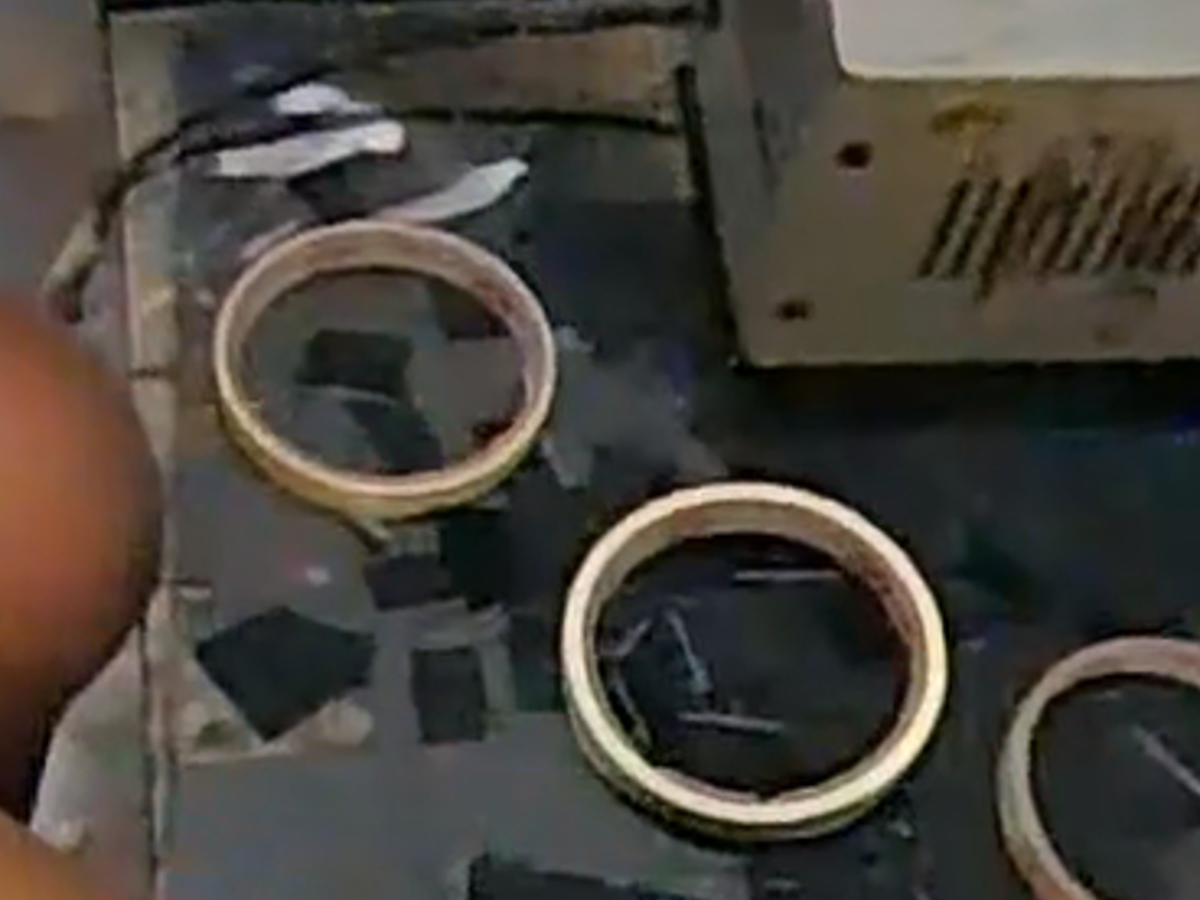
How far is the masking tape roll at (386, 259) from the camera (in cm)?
58.0
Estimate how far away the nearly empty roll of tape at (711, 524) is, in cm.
54.3
